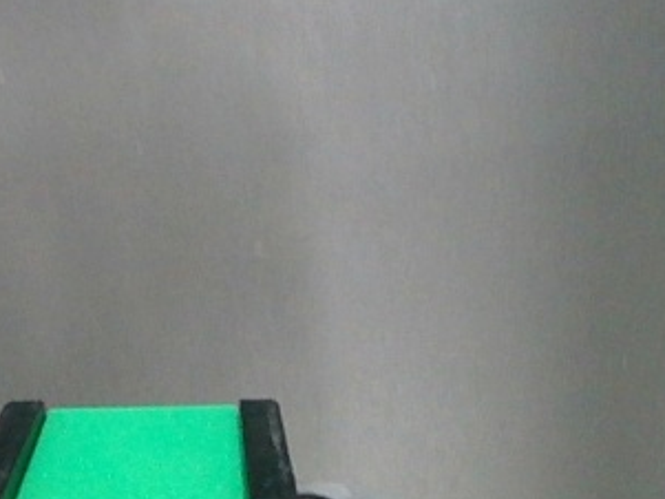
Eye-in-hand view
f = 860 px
Distance, point 45,104 to point 193,102? (Unit: cm) Use a full sentence. Answer: The direct distance between point 45,104 and point 193,102 works out to 5.0 cm.
Please report the distance between the lens and point 45,104. (Unit: cm) Use a full sentence. Answer: Point 45,104 appears at a camera distance of 27.4 cm.
If you stretched a string from point 359,272 straight to point 365,431, how long would it be? (Unit: cm) Use a full sentence. Answer: A straight line from point 359,272 to point 365,431 would be 6.2 cm long.
How far off is point 51,7 from whoever took this picture? (Unit: cm) Use a full sentence. Answer: Point 51,7 is at a depth of 26.4 cm.
What's the camera's distance to point 193,102? (Unit: cm) Use a full sentence. Answer: The camera is separated from point 193,102 by 27.9 cm.
